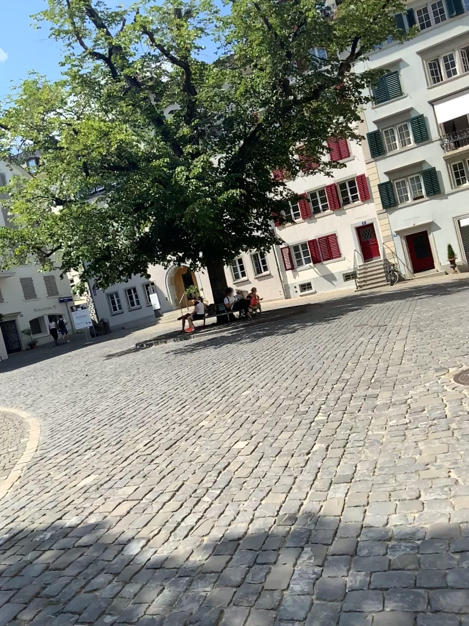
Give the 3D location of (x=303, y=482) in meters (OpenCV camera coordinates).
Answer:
(0.44, 1.12, 3.44)

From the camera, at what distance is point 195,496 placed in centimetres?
361

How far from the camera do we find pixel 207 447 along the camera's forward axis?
181 inches

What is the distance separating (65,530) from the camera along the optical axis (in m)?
3.45

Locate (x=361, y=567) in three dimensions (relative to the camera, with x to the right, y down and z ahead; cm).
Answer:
(57, 116, 237)

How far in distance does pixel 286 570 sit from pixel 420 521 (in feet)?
2.41

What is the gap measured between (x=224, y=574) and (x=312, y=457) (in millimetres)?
1396

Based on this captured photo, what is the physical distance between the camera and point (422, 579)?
2.19 metres

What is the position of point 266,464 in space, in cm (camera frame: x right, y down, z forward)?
(23, 114, 388)

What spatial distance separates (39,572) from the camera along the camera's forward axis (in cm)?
301

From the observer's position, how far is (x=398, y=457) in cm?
349

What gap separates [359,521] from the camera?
279cm

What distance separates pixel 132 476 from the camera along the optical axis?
4.28 meters

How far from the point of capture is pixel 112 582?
2760 millimetres
